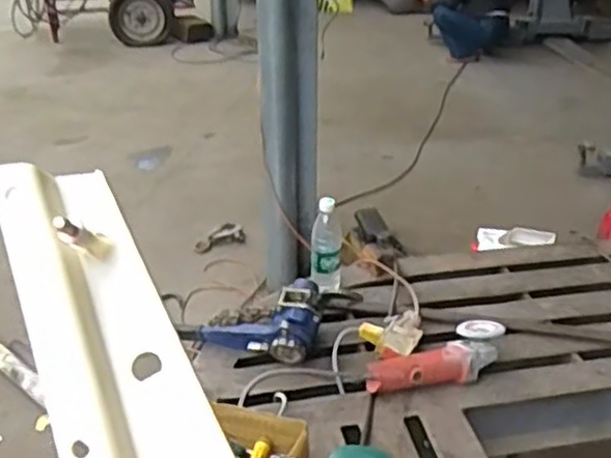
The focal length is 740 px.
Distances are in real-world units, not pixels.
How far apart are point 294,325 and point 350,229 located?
1.368m

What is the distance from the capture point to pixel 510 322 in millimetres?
1591

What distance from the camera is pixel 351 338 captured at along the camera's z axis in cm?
149.1

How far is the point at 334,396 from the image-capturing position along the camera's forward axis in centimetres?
136.7

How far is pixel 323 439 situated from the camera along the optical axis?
1278 millimetres

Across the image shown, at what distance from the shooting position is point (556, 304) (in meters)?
1.654

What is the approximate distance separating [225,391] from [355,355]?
0.858 feet

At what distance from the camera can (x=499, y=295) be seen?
5.536ft

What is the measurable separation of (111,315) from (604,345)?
141.2 centimetres

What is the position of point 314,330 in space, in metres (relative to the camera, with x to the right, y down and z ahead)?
(0.018, 0.197, 1.448)

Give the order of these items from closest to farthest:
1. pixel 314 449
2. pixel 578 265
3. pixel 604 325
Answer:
1. pixel 314 449
2. pixel 604 325
3. pixel 578 265

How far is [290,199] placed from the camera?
8.262 feet

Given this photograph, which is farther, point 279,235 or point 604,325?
point 279,235

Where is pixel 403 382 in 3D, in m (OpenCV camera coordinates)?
(0.179, 0.282, 1.357)

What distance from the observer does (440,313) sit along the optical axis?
159.9 centimetres

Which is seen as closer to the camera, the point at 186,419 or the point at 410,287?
the point at 186,419

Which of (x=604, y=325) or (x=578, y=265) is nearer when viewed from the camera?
(x=604, y=325)

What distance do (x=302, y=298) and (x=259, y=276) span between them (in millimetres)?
1323

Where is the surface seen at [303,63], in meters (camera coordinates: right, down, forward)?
(-0.006, -0.526, 2.365)

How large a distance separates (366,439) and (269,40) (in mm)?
1396

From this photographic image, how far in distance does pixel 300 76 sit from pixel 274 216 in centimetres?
47.6

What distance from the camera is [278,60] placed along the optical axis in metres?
2.320

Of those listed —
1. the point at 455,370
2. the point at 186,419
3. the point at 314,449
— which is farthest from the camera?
the point at 455,370
